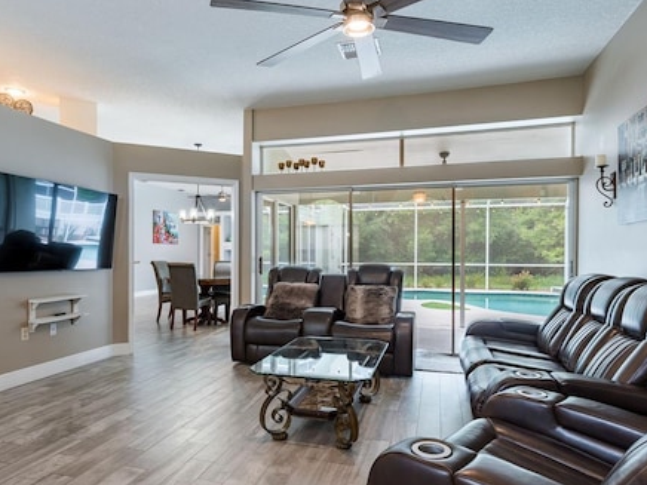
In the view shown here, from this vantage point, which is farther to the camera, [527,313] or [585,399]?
[527,313]

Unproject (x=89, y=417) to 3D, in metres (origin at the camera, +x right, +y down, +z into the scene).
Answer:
(-1.73, 1.30, 3.16)

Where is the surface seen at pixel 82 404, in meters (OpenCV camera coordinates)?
(-1.95, 1.30, 3.43)

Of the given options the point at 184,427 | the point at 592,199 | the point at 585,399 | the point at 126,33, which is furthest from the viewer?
the point at 592,199

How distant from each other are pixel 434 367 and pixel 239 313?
216 cm

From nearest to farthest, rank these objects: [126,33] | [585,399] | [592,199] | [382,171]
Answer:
[585,399] → [126,33] → [592,199] → [382,171]

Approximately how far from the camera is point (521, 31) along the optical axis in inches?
157

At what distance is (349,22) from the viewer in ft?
8.85

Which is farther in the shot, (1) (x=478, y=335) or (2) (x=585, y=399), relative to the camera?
(1) (x=478, y=335)

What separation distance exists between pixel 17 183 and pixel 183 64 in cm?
192

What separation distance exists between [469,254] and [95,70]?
15.4ft

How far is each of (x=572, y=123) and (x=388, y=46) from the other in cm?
245

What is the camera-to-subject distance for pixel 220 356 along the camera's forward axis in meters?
5.16

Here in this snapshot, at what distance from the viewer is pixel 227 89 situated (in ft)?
17.0

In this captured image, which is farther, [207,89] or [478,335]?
[207,89]

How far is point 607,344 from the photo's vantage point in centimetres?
264

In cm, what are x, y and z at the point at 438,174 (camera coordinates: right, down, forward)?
(131, -79, 545)

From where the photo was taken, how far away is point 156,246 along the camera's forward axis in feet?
36.5

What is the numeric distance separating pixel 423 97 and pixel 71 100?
4.24 metres

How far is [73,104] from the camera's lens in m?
5.35

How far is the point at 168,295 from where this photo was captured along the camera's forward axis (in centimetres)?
750

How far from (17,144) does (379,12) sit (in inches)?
133

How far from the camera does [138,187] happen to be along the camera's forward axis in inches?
414
